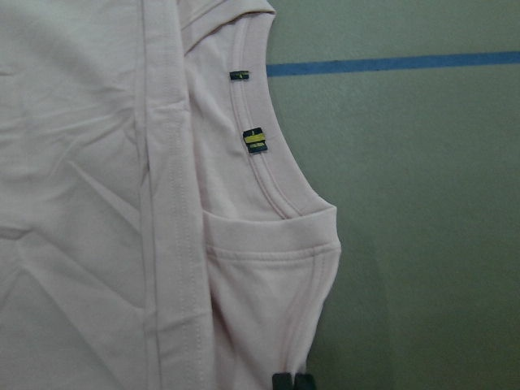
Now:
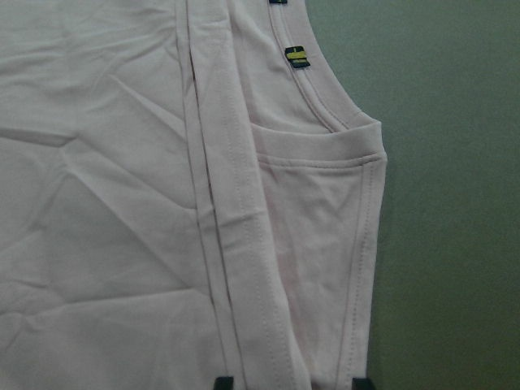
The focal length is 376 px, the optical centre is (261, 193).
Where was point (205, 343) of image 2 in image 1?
out of view
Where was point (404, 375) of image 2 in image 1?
out of view
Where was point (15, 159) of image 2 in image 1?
out of view
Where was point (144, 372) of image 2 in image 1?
out of view
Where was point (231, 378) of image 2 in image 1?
out of view
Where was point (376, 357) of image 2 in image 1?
out of view
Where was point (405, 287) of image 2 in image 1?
out of view
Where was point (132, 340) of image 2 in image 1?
out of view
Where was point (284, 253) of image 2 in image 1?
out of view
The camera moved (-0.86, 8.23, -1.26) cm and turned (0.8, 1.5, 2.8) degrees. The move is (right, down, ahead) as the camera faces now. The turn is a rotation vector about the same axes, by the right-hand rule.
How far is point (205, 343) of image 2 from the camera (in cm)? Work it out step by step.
Same point in image 1: out of view, so can't triangulate
Depth ~ 16.8 cm
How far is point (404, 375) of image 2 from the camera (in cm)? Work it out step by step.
Same point in image 1: out of view, so can't triangulate
Depth ~ 16.4 cm
